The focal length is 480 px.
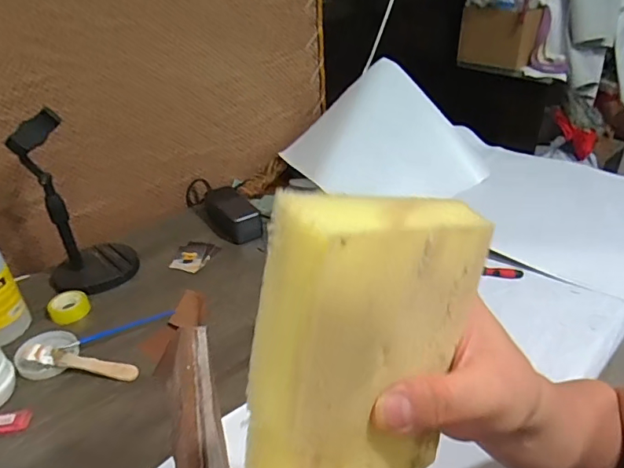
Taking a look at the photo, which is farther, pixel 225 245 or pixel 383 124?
pixel 383 124

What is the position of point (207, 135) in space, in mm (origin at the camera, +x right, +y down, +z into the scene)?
(-201, -189, 943)

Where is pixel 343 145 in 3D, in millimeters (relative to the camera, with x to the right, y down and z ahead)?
(63, -173, 954)

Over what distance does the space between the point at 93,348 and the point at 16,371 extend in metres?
0.09

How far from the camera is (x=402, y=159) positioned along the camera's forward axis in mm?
936

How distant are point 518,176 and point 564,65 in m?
0.60

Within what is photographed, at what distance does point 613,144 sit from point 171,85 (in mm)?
1844

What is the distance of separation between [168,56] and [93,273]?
15.17 inches

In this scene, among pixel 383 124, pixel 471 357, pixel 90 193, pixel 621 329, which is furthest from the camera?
pixel 383 124

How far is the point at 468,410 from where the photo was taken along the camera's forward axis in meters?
0.19

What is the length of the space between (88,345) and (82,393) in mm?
67

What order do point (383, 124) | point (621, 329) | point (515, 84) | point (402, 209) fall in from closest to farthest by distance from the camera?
point (402, 209), point (621, 329), point (383, 124), point (515, 84)

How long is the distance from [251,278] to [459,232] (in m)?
0.59

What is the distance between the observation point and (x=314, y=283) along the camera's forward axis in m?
0.14

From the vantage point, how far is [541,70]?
1367 mm

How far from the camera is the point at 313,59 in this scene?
1018 mm

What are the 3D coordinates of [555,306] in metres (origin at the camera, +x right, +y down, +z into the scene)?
(0.344, 0.103, 0.670)

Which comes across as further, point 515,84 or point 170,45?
point 515,84

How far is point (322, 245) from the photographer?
5.59 inches

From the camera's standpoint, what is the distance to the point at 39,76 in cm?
73.0

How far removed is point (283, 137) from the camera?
1.05 metres

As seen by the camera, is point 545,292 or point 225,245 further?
point 225,245

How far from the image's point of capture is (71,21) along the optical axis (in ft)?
2.39
